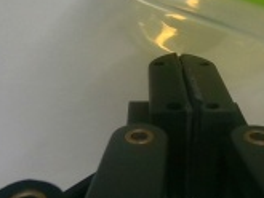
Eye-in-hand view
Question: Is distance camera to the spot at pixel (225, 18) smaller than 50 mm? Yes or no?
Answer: No

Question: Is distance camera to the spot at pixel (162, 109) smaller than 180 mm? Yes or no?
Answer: Yes

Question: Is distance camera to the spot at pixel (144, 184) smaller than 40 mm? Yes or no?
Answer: No

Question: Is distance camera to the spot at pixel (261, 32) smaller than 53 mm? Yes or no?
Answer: No

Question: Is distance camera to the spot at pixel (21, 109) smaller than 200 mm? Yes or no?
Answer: Yes

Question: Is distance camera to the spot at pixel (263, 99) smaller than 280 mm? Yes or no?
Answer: Yes

